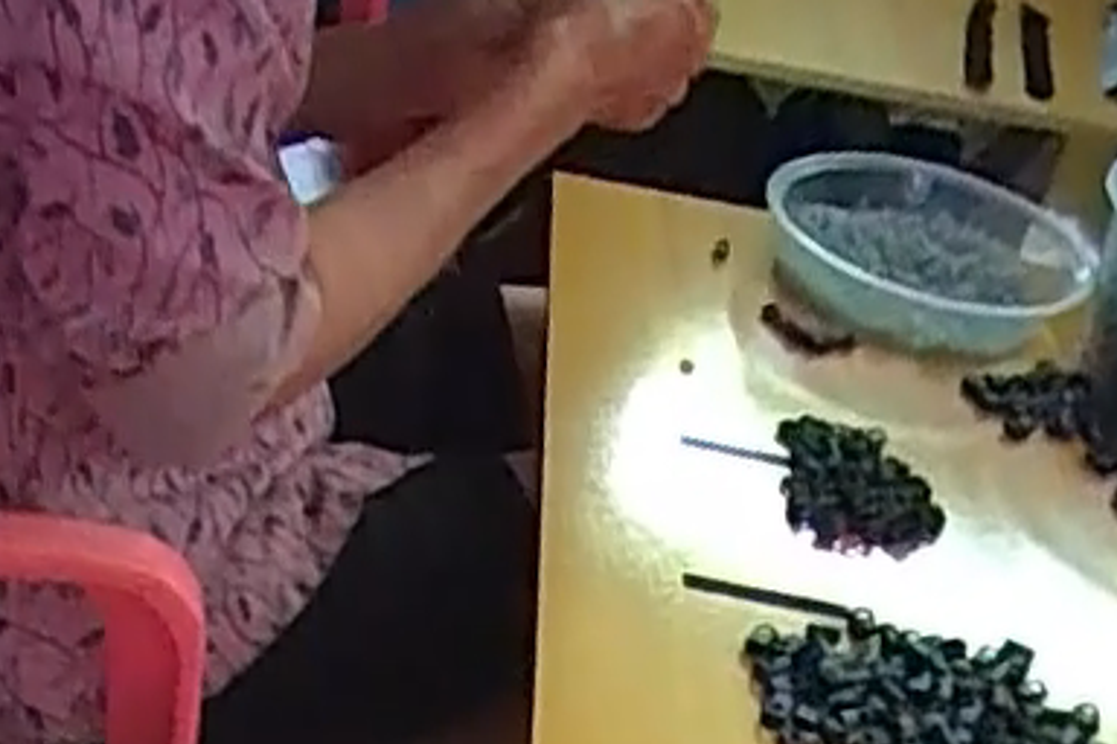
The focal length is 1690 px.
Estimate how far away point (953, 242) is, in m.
0.977
